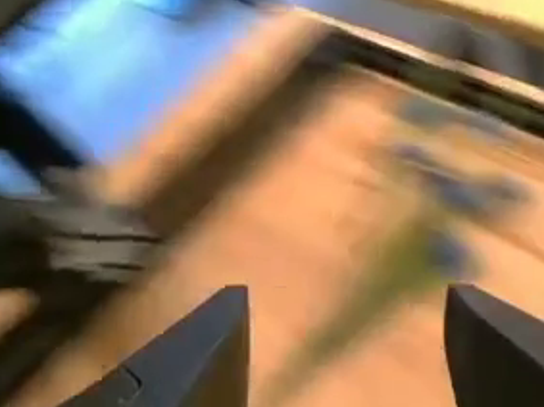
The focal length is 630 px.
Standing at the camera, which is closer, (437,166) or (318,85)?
(437,166)

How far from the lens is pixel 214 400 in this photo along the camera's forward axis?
0.076m

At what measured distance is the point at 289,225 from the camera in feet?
1.853

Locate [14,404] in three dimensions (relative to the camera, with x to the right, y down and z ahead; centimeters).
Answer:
(-23.3, 18.2, 57.3)

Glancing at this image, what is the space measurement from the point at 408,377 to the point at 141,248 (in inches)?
11.34

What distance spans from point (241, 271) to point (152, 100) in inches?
70.81

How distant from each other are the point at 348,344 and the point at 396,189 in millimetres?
147

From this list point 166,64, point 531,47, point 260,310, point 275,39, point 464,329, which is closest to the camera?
point 464,329

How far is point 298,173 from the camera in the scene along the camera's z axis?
23.60 inches

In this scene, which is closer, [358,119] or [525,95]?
[525,95]

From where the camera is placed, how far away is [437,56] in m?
0.612

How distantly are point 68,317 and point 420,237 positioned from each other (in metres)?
0.334

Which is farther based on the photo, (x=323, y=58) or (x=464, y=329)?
(x=323, y=58)

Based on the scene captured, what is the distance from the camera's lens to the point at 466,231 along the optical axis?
0.482 metres

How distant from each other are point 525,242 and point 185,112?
426 mm

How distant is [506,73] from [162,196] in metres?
0.358

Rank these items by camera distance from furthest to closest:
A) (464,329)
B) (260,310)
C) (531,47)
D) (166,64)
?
(166,64)
(531,47)
(260,310)
(464,329)

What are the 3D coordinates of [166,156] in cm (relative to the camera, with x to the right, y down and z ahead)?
(-11.5, -5.2, 69.1)

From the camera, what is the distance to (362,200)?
54.6cm

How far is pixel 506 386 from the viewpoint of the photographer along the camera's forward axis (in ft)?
0.264

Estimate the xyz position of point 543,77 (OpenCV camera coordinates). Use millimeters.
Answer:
(248, -115, 558)

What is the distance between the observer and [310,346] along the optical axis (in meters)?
0.480

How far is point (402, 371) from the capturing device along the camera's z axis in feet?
1.431
